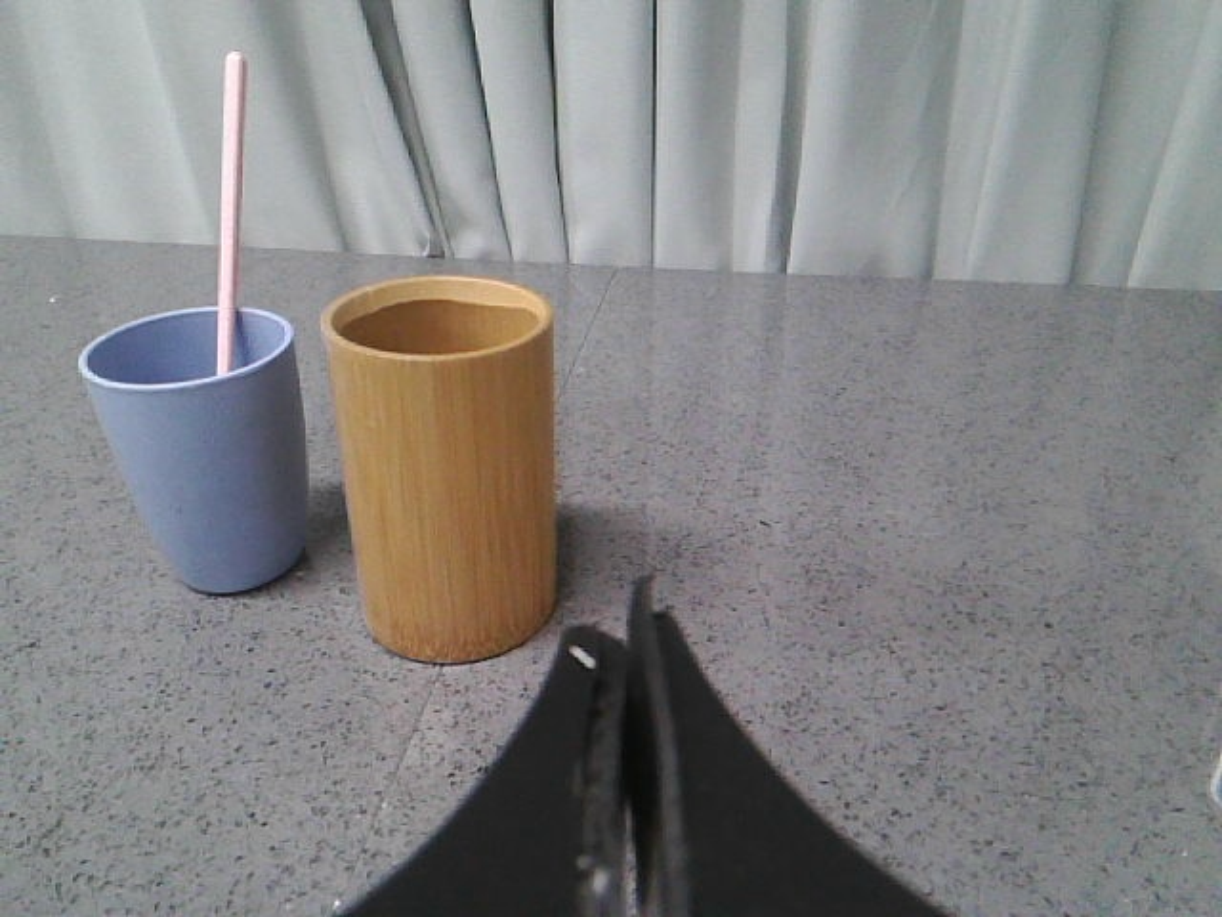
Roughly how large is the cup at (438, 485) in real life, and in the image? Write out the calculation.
Actual size ≈ 14.9 cm
Edge pixels: (436, 277), (441, 659)
Size in pixels = √((441 - 436)² + (659 - 277)²) = 382 px
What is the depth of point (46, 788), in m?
0.317
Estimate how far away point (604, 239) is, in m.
0.772
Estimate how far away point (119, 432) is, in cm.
35.9
